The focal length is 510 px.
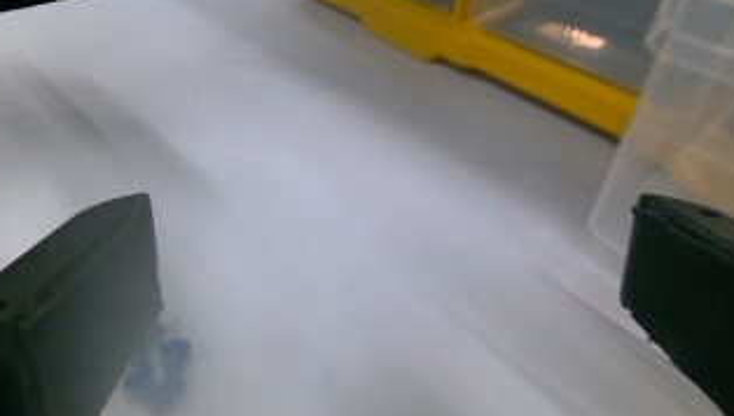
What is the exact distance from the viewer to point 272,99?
0.25 metres

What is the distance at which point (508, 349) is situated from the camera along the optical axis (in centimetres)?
15.8

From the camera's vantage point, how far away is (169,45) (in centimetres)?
29.1

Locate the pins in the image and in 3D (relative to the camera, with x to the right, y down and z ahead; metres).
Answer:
(157, 361), at (-0.062, 0.045, 0.149)

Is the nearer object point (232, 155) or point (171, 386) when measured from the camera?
point (171, 386)

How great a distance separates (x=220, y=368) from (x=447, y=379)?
6.6 cm

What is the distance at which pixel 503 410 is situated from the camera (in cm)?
14.4

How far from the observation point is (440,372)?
151 millimetres

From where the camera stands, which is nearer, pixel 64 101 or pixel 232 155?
pixel 232 155

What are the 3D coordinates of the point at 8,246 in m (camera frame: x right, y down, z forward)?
(-0.128, 0.014, 0.176)

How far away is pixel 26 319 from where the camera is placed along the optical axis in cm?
5.7

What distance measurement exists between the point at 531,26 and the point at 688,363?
19.7 cm

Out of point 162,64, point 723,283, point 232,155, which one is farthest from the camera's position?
point 162,64

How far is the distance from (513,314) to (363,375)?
0.173 ft

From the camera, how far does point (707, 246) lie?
0.252 ft

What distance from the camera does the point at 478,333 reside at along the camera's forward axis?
0.530 ft

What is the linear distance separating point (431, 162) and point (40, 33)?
25.5 centimetres

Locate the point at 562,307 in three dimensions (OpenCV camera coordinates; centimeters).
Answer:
(6.3, 3.2, 17.0)
